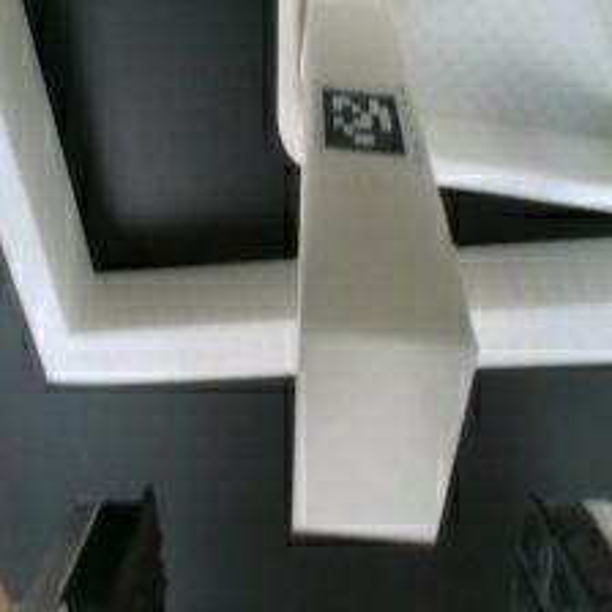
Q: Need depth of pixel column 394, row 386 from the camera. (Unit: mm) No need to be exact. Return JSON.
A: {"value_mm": 79}
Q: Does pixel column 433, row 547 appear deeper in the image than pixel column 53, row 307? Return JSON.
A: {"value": true}
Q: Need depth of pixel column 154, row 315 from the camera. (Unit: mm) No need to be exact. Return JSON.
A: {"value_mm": 228}
